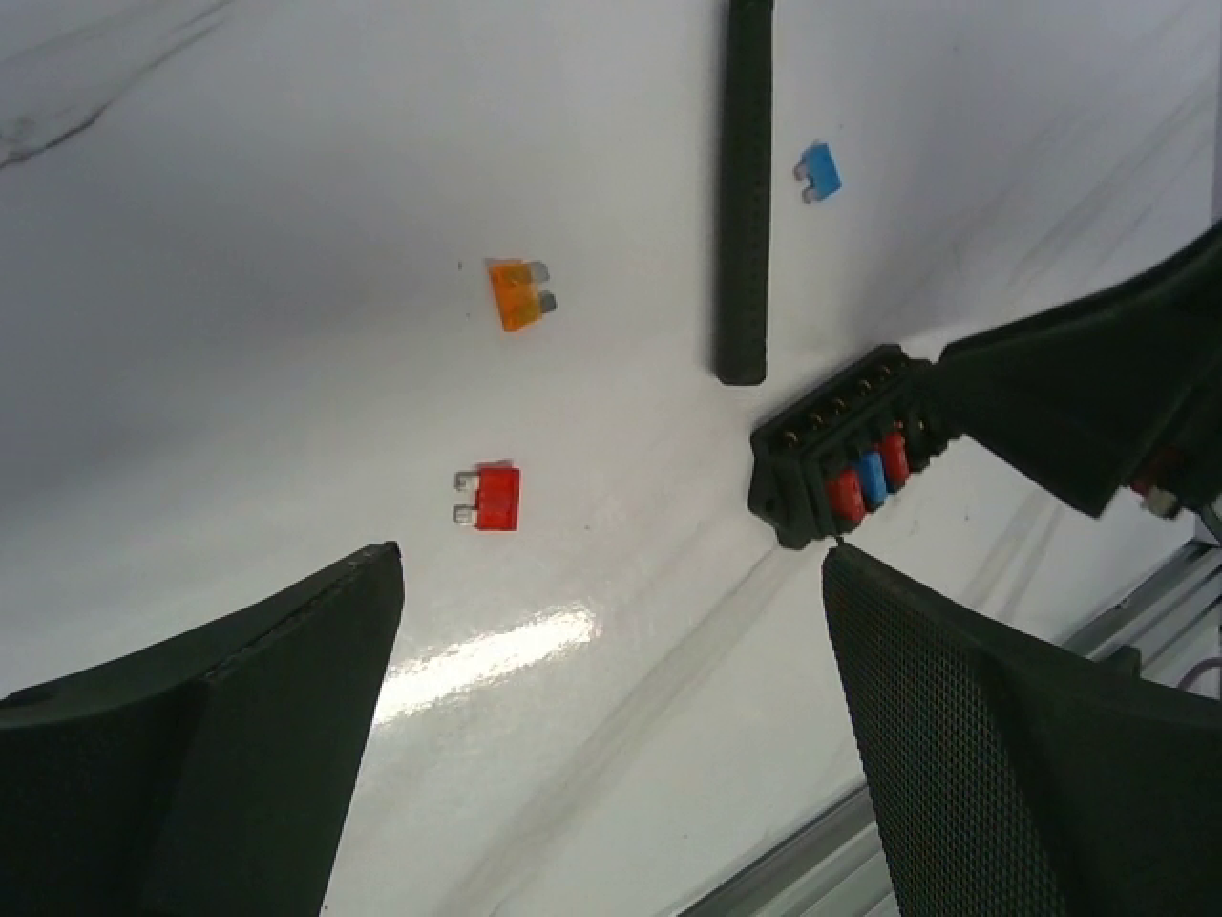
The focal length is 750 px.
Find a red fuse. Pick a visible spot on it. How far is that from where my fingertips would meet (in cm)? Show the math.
Where the fingertips would meet: pixel (579, 552), depth ~ 15.0 cm
Red fuse: pixel (846, 497), depth ~ 28.5 cm
Ahead = object depth - fingertip depth = 28.5 - 15.0 = 13.5 cm
Right of the fingertips ~ 9.6 cm
Down from the fingertips ~ -0.4 cm
Distance = sqrt(ahead**2 + right**2 + down**2) = sqrt(13.5**2 + 9.6**2 + (-0.4)**2) = 16.6 cm
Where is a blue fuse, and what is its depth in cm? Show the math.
Location: (816, 170)
Edge pixels: (808, 150), (825, 197)
Apparent size = sqrt((825 - 808)**2 + (197 - 150)**2) = 50 px
Real size ~ 1.9 cm
Distance = focal length * real size / apparent size = 750 * 1.9 / 50 = 28.5 cm
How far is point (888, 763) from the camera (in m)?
0.113
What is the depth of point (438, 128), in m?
0.203
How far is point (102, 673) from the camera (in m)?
0.084
